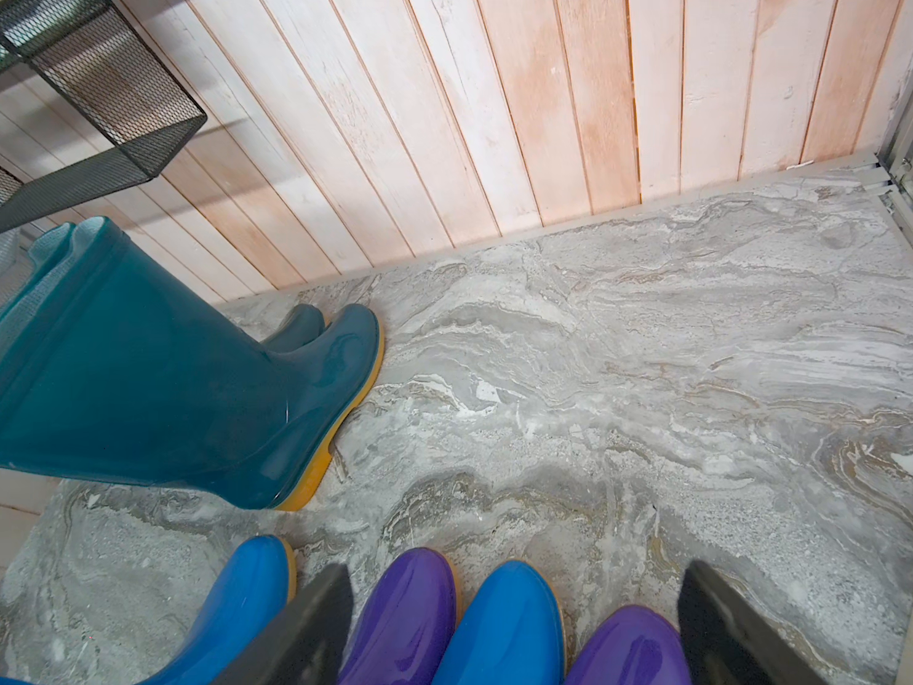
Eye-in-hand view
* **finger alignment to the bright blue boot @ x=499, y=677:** 1 centimeter to the left; 22 centimeters down
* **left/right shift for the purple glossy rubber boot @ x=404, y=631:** 9 centimeters to the left
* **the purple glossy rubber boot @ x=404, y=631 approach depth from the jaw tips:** 13 centimeters
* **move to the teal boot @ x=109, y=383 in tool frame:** 29 centimeters to the left / 6 centimeters down / 19 centimeters forward
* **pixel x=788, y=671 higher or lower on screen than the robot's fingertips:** Lower
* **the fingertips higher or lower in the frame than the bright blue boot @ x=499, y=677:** Higher
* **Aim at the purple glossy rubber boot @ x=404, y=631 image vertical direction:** Down
